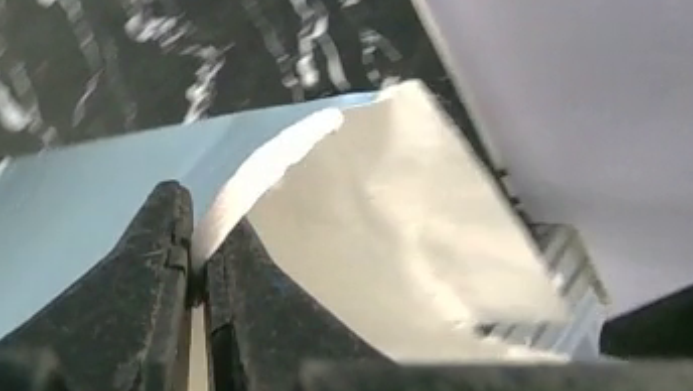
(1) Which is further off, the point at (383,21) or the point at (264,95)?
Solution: the point at (383,21)
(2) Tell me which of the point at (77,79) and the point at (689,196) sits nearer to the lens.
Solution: the point at (77,79)
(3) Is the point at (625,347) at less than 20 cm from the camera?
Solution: no
